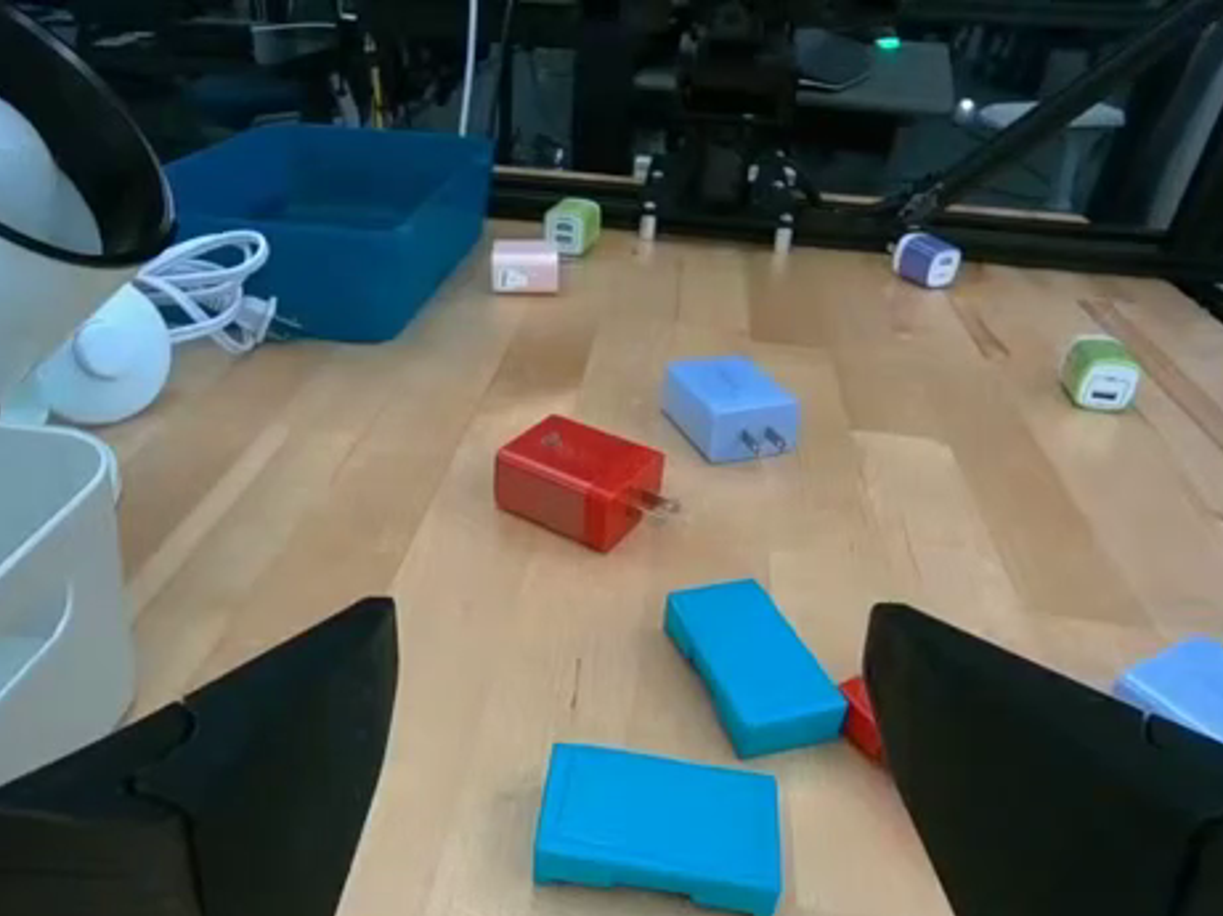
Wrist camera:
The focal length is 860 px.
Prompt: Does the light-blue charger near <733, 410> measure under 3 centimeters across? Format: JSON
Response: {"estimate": false}

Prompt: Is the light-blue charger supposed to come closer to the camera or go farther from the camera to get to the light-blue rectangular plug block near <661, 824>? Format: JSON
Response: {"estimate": "closer"}

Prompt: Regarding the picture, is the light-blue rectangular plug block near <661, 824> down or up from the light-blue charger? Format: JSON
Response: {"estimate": "down"}

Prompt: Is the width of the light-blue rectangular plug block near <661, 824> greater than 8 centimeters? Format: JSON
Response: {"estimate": false}

